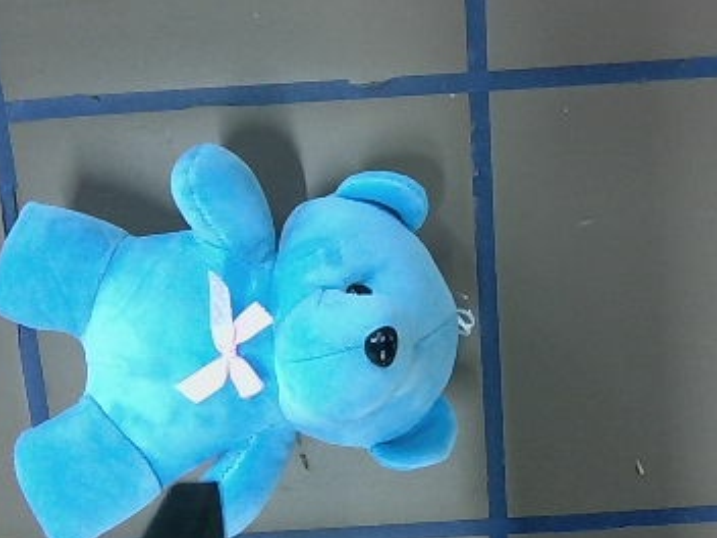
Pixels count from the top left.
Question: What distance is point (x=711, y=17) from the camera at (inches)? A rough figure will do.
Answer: It's roughly 18 in from the lens.

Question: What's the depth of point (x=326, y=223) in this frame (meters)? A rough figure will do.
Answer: Roughly 0.43 m.

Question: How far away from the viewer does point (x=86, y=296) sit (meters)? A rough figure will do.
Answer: Its depth is about 0.44 m.

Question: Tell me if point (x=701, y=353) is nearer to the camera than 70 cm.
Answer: yes

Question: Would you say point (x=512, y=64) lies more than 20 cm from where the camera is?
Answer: yes

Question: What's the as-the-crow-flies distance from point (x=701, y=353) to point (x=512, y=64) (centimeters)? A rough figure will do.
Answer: The distance is about 18 cm.

